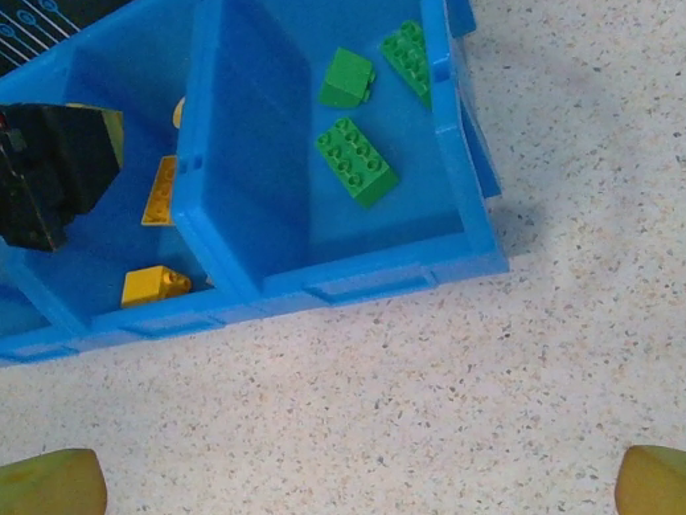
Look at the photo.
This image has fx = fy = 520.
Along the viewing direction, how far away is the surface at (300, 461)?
Approx. 32.0 cm.
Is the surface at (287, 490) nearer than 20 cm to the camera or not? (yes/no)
No.
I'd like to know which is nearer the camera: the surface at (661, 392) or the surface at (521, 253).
The surface at (661, 392).
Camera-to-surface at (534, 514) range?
Approx. 25.0 cm.
